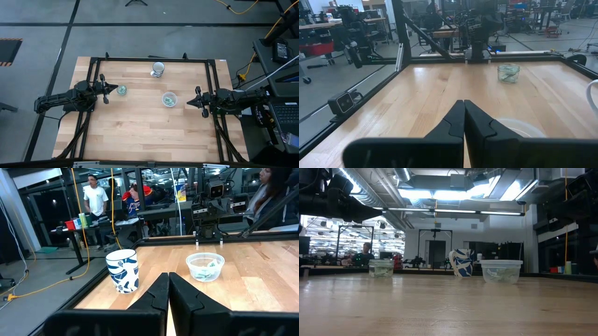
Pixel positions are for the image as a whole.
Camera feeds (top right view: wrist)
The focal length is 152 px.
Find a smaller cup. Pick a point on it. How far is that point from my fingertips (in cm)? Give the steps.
Where the fingertips would meet: at (463, 109), depth ~ 10.9 cm
Smaller cup: at (507, 74), depth ~ 50.2 cm
Ahead = object depth - fingertip depth = 50.2 - 10.9 = 39.3 cm
Right of the fingertips ~ 18.8 cm
Down from the fingertips ~ -5.2 cm
Straight-line distance = sqrt(ahead**2 + right**2 + down**2) = sqrt(39.3**2 + 18.8**2 + (-5.2)**2) = 43.9 cm
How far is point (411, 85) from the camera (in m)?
0.555
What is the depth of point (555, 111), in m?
0.361
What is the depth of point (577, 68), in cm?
56.6
